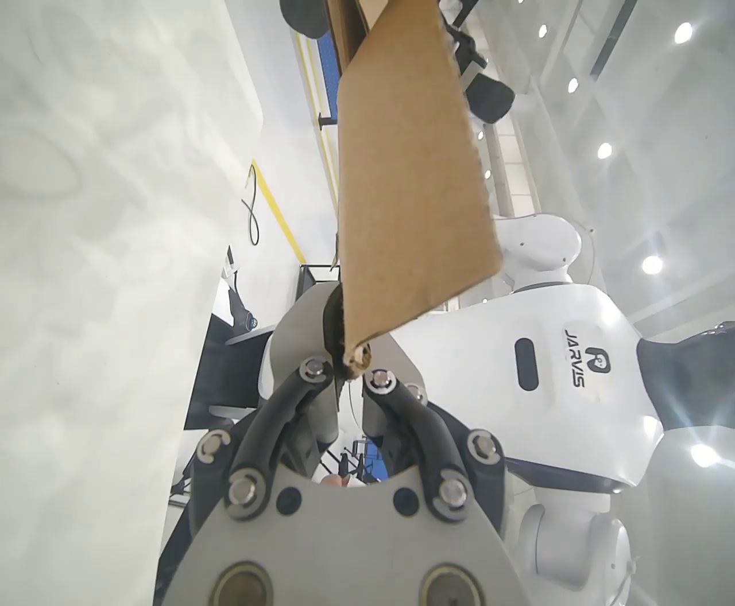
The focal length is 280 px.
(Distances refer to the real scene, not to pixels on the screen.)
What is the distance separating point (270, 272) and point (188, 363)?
1.63m

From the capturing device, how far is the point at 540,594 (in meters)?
0.28

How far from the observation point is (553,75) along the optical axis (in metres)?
4.01

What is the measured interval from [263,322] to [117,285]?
1.62 m

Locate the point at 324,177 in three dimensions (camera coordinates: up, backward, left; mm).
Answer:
(1554, -3250, 326)

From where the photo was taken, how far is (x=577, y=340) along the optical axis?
33.2 centimetres

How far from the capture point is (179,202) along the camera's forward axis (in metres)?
0.33

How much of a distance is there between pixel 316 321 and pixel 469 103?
0.17 m

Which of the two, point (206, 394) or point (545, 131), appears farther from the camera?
point (545, 131)

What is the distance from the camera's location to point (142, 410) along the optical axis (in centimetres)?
28.0

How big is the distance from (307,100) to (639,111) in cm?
390.6

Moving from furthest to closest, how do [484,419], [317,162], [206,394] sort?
[317,162] → [206,394] → [484,419]

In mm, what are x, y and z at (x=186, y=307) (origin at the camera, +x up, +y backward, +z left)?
(1, -348, 212)

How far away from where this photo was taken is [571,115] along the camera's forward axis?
3.85 metres

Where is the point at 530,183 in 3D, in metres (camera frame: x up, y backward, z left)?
(2.133, -4.559, -3.058)

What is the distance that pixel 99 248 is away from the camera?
0.756ft

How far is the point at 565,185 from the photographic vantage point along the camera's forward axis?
3.96m

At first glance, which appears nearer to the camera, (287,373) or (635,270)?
(287,373)

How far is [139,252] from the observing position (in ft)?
0.90

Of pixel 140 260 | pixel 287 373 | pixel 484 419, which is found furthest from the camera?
pixel 484 419

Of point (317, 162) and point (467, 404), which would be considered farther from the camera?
point (317, 162)

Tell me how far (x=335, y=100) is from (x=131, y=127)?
10.558 feet

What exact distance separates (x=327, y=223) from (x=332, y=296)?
351.4 centimetres
